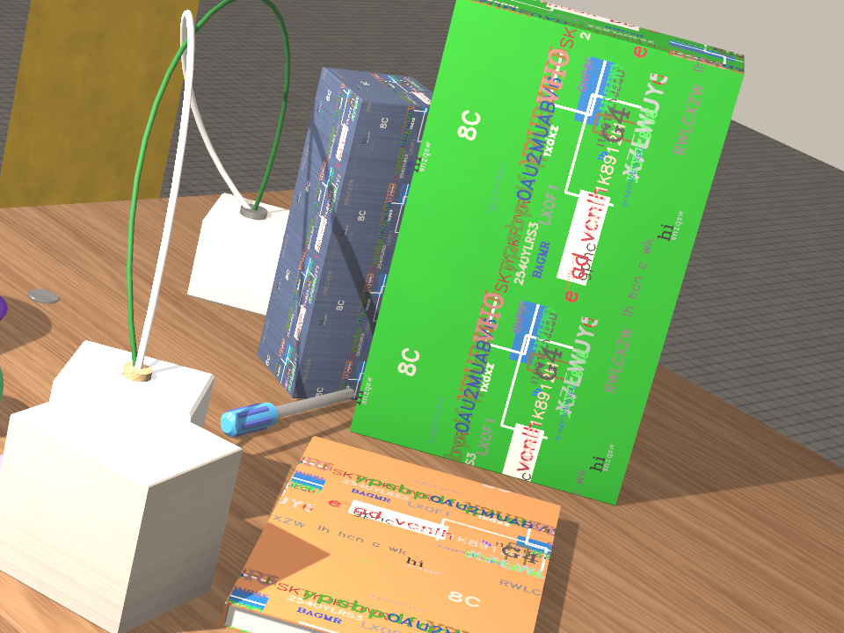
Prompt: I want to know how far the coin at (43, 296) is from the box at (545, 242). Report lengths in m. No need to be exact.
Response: 0.4 m

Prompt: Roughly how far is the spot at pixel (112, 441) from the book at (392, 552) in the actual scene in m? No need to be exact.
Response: 0.2 m

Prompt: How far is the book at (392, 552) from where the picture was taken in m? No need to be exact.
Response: 1.3 m

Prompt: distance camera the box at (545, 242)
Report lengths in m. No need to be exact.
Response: 1.4 m

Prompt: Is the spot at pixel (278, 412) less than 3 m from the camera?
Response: yes

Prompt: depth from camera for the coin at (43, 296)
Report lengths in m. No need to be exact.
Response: 1.5 m

